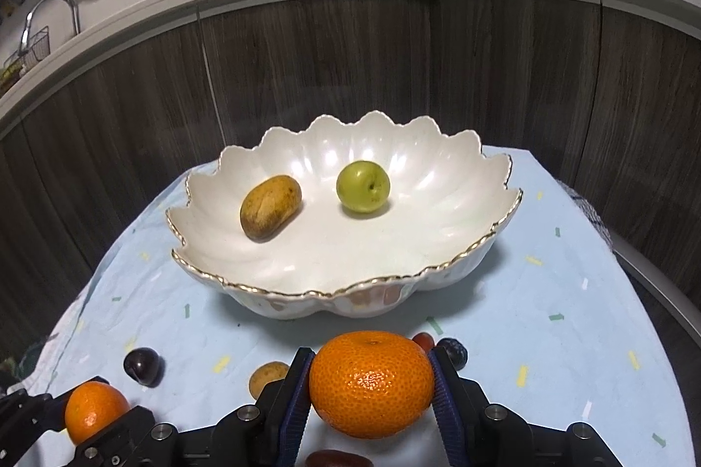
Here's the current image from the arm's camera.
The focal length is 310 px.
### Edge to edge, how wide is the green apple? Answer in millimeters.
about 47 millimetres

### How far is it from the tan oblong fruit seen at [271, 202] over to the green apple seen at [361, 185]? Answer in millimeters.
about 82 millimetres

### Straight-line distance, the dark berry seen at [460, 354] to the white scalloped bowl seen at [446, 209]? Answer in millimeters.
about 149 millimetres

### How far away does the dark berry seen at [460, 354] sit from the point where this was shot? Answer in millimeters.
about 166 millimetres

